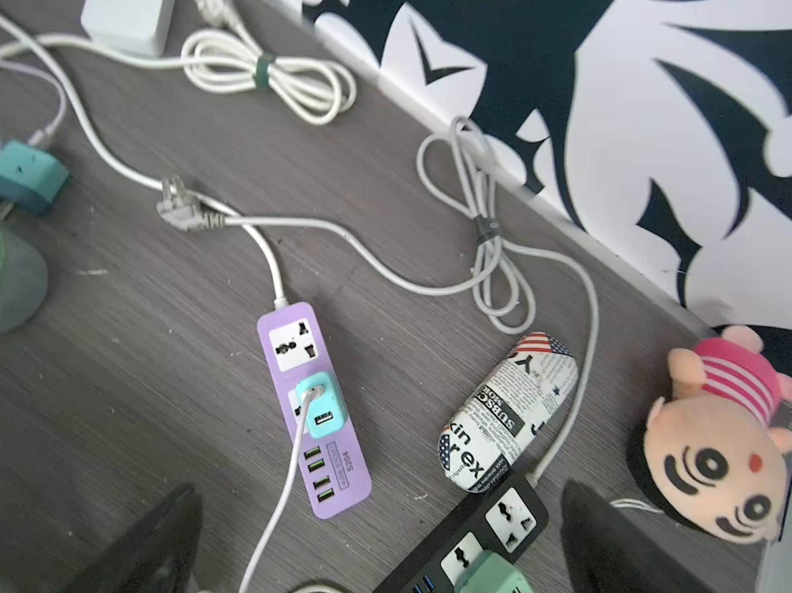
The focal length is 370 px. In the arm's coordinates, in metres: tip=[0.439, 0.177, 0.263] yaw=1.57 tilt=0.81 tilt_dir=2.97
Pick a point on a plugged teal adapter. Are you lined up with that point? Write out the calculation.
Plugged teal adapter: pixel (317, 408)
Where the gripper would land if lowered vertically: (343, 449)
Error right in the picture ≈ -0.022 m
Error up in the picture ≈ 0.027 m
Picture right, in the arm's axes = (cos(yaw), sin(yaw)) = (cos(1.57), sin(1.57)) = (0.001, 1.000)
Picture up, in the arm's axes = (-sin(yaw), cos(yaw)) = (-1.000, 0.001)
Move = error right × picture right + error up × picture up = -0.022 × (0.001, 1.000) + 0.027 × (-1.000, 0.001) = (-0.027, -0.022) m
New position = tip + move = (0.439, 0.177) + (-0.027, -0.022) = (0.412, 0.155) m
Distance to move = √((-0.027)² + (-0.022)²) = 0.035 m
Lined up (within 0.02 m)? 0.035 ≥ 0.02, so no
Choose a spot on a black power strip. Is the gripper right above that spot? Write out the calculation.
Black power strip: pixel (458, 550)
Where the gripper would land if lowered vertically: (343, 449)
Error right in the picture ≈ 0.097 m
Error up in the picture ≈ -0.072 m
Picture right, in the arm's axes = (cos(yaw), sin(yaw)) = (cos(1.57), sin(1.57)) = (0.001, 1.000)
Picture up, in the arm's axes = (-sin(yaw), cos(yaw)) = (-1.000, 0.001)
Move = error right × picture right + error up × picture up = 0.097 × (0.001, 1.000) + (-0.072) × (-1.000, 0.001) = (0.072, 0.097) m
New position = tip + move = (0.439, 0.177) + (0.072, 0.097) = (0.511, 0.274) m
Distance to move = √(0.072² + 0.097²) = 0.121 m
Lined up (within 0.02 m)? 0.121 ≥ 0.02, so no
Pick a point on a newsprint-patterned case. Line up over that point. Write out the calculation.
Newsprint-patterned case: pixel (508, 411)
Where the gripper would land if lowered vertically: (343, 449)
Error right in the picture ≈ 0.141 m
Error up in the picture ≈ 0.029 m
Picture right, in the arm's axes = (cos(yaw), sin(yaw)) = (cos(1.57), sin(1.57)) = (0.001, 1.000)
Picture up, in the arm's axes = (-sin(yaw), cos(yaw)) = (-1.000, 0.001)
Move = error right × picture right + error up × picture up = 0.141 × (0.001, 1.000) + 0.029 × (-1.000, 0.001) = (-0.029, 0.141) m
New position = tip + move = (0.439, 0.177) + (-0.029, 0.141) = (0.410, 0.318) m
Distance to move = √((-0.029)² + 0.141²) = 0.144 m
Lined up to begin with (within 0.02 m)? 0.144 ≥ 0.02, so no
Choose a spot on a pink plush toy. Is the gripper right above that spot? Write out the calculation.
Pink plush toy: pixel (711, 459)
Where the gripper would land if lowered vertically: (343, 449)
Error right in the picture ≈ 0.296 m
Error up in the picture ≈ -0.005 m
Picture right, in the arm's axes = (cos(yaw), sin(yaw)) = (cos(1.57), sin(1.57)) = (0.001, 1.000)
Picture up, in the arm's axes = (-sin(yaw), cos(yaw)) = (-1.000, 0.001)
Move = error right × picture right + error up × picture up = 0.296 × (0.001, 1.000) + (-0.005) × (-1.000, 0.001) = (0.005, 0.296) m
New position = tip + move = (0.439, 0.177) + (0.005, 0.296) = (0.444, 0.473) m
Distance to move = √(0.005² + 0.296²) = 0.296 m
Lined up (within 0.02 m)? 0.296 ≥ 0.02, so no
